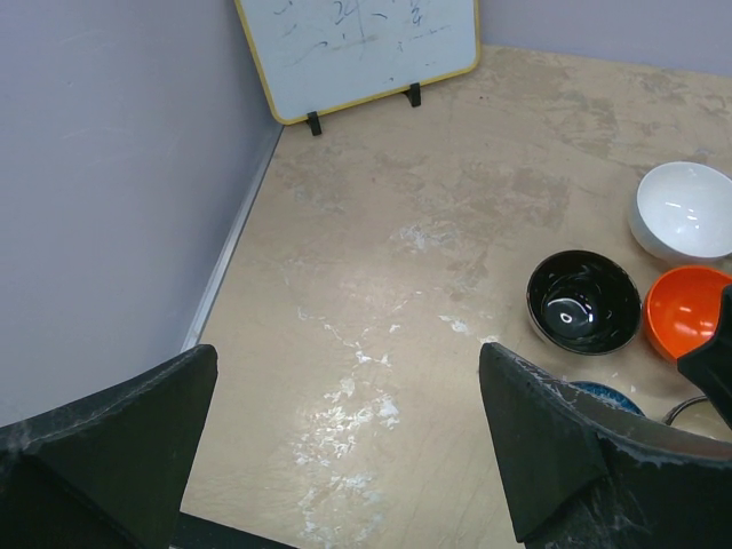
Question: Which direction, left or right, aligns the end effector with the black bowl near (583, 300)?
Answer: Right, no doubt.

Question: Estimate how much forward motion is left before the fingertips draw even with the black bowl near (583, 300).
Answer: Still 22.4cm.

